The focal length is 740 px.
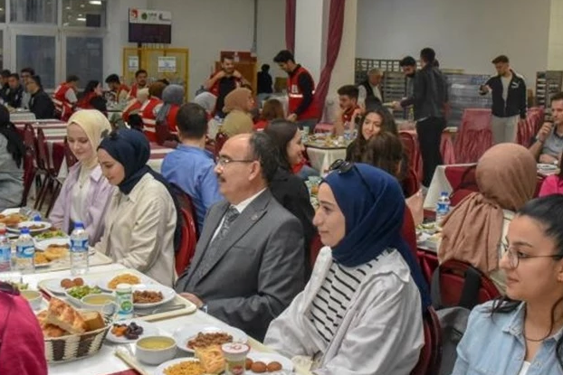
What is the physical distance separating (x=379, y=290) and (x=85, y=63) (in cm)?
1442

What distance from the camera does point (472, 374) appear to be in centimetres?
199

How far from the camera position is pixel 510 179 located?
343 centimetres

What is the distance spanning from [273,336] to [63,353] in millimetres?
709

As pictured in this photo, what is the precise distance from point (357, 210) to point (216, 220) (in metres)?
1.00

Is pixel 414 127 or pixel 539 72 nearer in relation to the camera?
pixel 414 127

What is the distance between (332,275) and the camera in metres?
2.41

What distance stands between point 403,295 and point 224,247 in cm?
94

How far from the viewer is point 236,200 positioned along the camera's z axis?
10.0 ft

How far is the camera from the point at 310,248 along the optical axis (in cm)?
368

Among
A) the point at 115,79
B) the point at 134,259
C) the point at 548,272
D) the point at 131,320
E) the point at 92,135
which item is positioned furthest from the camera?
the point at 115,79

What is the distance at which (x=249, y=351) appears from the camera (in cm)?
220

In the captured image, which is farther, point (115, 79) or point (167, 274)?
point (115, 79)

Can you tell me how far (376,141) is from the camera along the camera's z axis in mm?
4041

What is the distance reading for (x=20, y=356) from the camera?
1.17 meters

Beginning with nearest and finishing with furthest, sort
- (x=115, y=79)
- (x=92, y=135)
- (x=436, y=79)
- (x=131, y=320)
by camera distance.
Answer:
(x=131, y=320)
(x=92, y=135)
(x=436, y=79)
(x=115, y=79)

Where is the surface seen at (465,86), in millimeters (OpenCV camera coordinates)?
(3305, -1828, 13212)

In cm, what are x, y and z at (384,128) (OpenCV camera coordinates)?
(73, -42, 522)

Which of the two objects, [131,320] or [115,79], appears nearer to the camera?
[131,320]

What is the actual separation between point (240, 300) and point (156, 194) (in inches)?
38.6

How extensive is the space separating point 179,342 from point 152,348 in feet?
0.37

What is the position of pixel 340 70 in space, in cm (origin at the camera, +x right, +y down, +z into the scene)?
(82, -162, 1013)

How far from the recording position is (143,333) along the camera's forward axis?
7.99 ft
